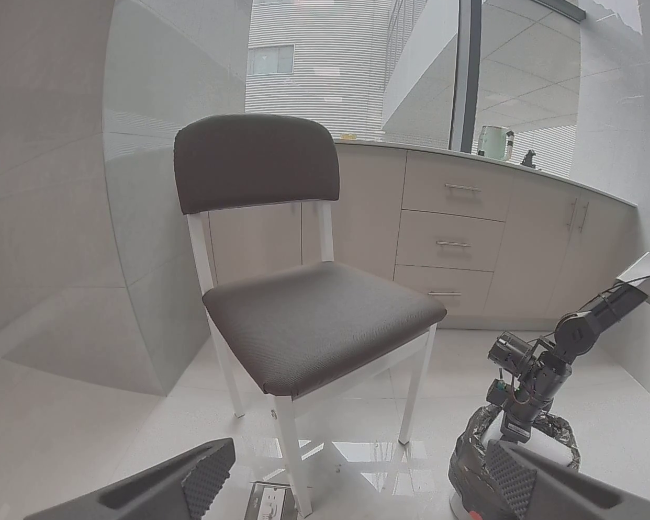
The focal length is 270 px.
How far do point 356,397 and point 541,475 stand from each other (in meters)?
0.85

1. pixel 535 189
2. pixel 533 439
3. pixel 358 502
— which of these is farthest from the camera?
pixel 535 189

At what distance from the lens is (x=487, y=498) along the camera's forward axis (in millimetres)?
292

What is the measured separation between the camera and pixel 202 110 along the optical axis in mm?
993

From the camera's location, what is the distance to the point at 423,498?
45.3cm

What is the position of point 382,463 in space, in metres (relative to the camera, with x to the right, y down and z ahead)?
(0.141, 0.520, 0.561)

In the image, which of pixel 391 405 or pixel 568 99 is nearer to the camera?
pixel 391 405

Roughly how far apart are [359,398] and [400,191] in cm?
74.8

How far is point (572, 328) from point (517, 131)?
5.041 ft

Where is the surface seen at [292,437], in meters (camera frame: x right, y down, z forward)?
(-0.055, 0.259, 0.349)

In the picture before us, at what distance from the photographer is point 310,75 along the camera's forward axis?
4.531 feet

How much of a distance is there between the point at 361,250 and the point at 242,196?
0.59 m

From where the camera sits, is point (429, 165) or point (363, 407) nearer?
point (363, 407)

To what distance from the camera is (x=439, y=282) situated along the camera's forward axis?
1.08 m

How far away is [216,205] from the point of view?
0.57m

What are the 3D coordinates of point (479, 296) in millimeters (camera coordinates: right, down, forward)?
(683, 143, 1078)

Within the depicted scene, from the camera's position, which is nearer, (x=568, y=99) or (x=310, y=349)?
(x=310, y=349)

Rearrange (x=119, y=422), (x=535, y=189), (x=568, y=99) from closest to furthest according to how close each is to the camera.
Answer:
(x=119, y=422), (x=535, y=189), (x=568, y=99)

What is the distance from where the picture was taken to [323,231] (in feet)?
2.49

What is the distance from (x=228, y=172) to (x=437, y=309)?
0.49 meters

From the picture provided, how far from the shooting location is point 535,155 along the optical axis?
1172mm

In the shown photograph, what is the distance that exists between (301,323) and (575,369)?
1.33m

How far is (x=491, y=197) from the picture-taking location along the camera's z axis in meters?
0.95
